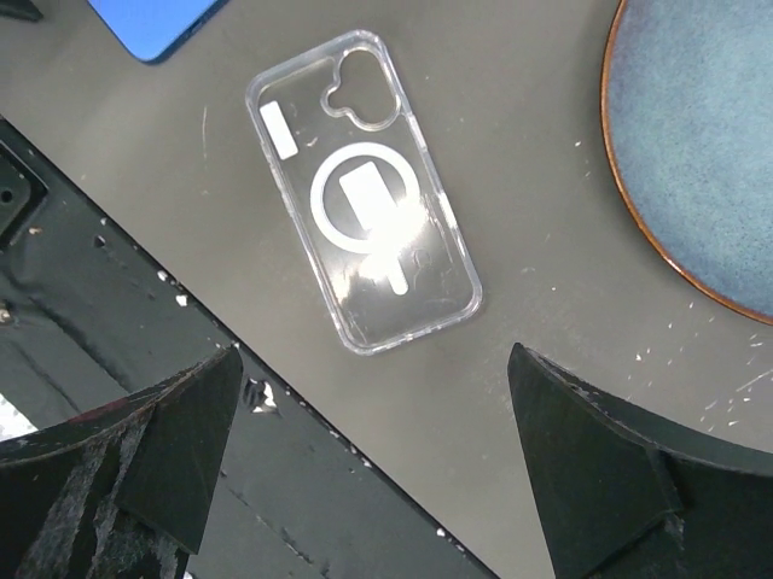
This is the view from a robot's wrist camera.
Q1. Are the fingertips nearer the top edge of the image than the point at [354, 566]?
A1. yes

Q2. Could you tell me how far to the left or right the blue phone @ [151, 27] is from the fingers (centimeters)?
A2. left by 11.7 centimetres

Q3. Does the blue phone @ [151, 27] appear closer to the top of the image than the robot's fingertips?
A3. yes

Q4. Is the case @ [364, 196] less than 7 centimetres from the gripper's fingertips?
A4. no

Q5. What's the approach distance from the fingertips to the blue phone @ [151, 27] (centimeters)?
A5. roughly 18.1 centimetres

